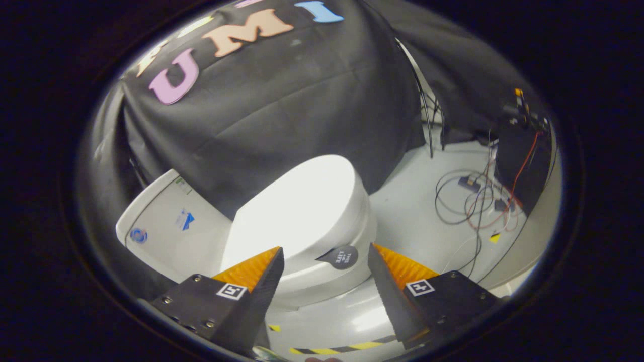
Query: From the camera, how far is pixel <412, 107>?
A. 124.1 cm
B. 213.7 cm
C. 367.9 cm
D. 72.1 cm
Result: D.
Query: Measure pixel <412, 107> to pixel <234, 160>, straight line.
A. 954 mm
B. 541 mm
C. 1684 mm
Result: A.
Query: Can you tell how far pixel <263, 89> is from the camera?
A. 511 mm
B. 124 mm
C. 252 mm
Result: A.
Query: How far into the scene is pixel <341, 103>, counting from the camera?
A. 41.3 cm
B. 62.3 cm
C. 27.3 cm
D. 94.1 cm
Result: B.
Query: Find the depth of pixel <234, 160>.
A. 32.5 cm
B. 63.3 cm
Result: B.
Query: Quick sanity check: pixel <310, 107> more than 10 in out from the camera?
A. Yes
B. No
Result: A.
